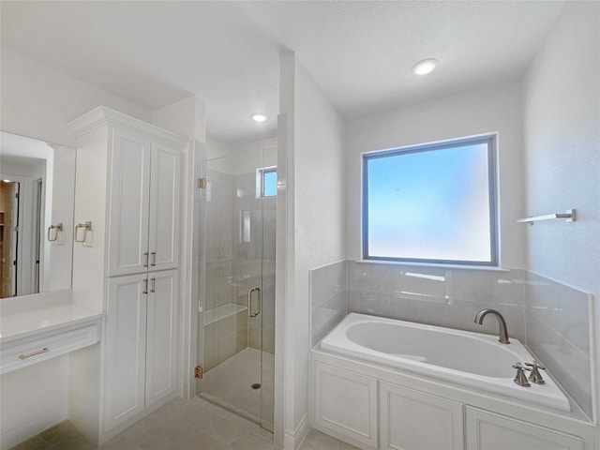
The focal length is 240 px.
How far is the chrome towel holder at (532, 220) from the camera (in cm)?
126.6
